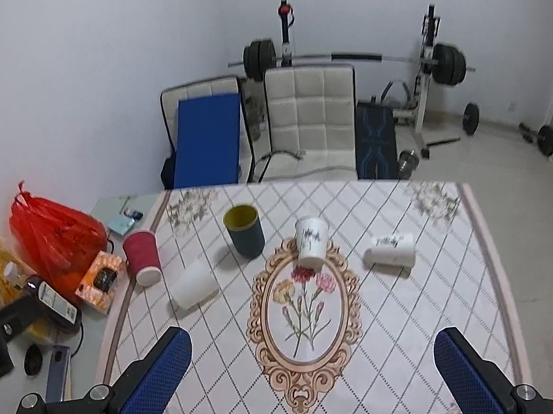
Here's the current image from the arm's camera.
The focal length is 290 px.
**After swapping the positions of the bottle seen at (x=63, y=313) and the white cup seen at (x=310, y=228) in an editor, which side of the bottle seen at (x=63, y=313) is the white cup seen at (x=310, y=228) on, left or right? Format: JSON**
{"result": "left"}

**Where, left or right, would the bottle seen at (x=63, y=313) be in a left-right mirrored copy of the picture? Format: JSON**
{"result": "right"}

